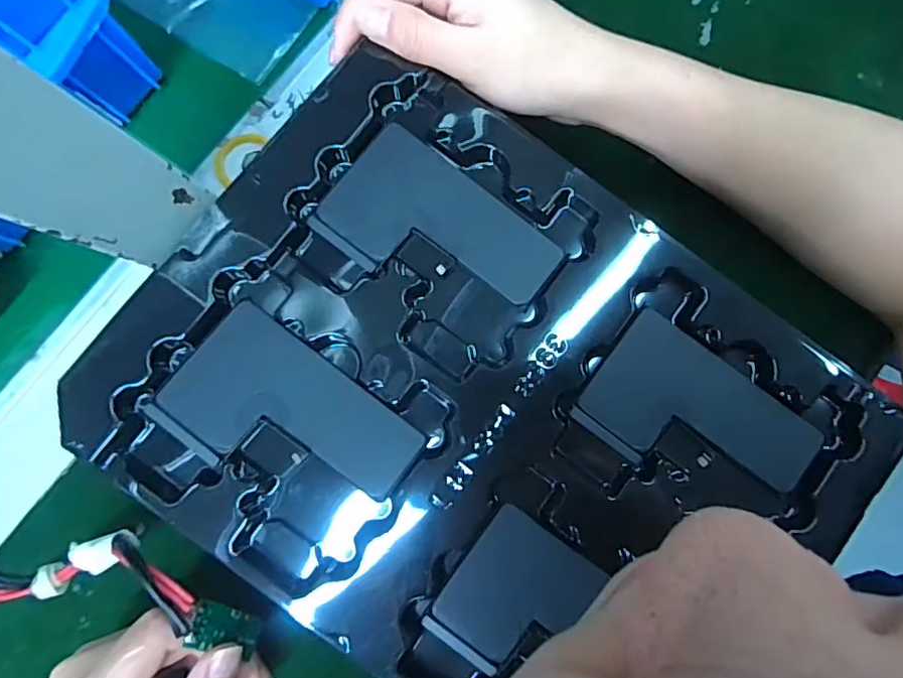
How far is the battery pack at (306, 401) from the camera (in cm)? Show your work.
Edges: (196, 349), (388, 494)
True span: about 9.8 cm
Span in pixels = sqrt((388 - 196)^2 + (494 - 349)^2) = 241 px
Focal length: about 560 px
Depth = focal length * true span / span in pixels = 560 * 9.8 / 241 = 22.8 cm
